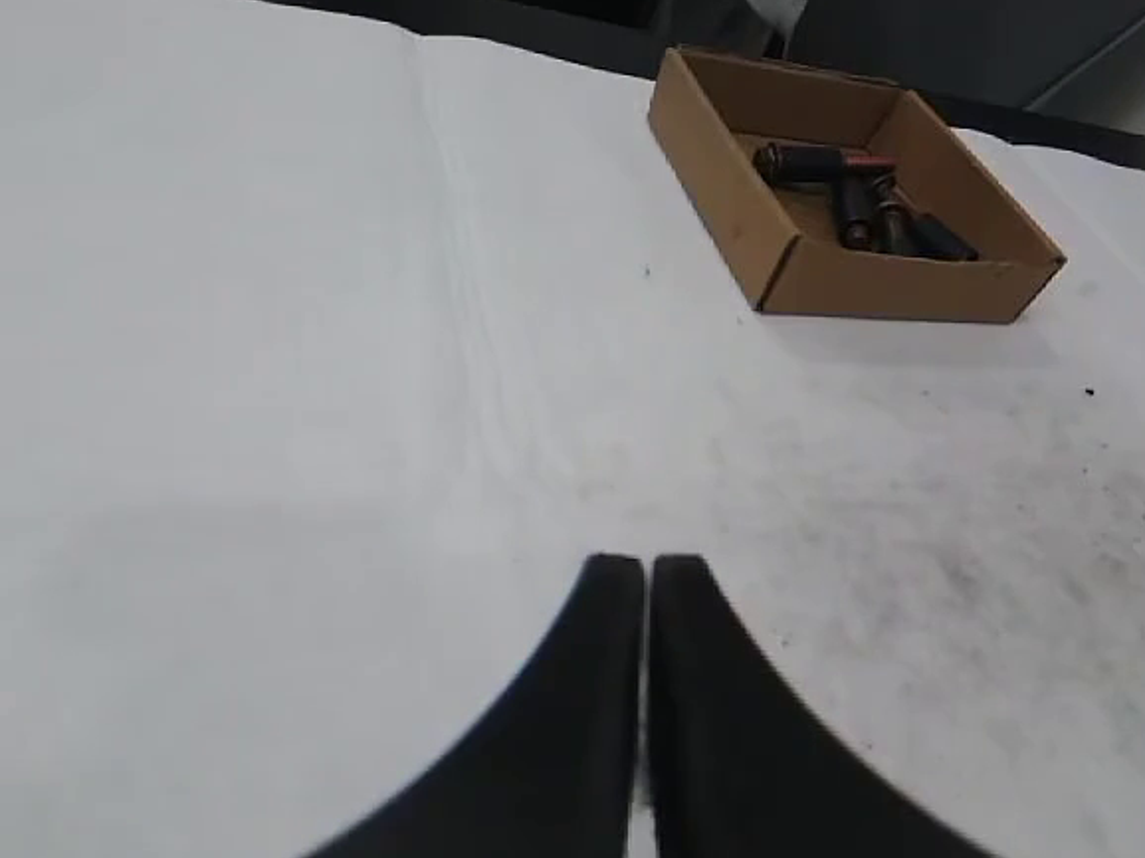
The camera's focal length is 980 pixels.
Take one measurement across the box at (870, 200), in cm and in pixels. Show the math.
Actual size ≈ 17.3 cm
Endpoints: (676, 172), (1035, 225)
Size in pixels = √((1035 − 676)² + (225 − 172)²) = 363 px
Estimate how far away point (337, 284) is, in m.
0.34
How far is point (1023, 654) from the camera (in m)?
0.32
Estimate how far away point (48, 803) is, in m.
0.20
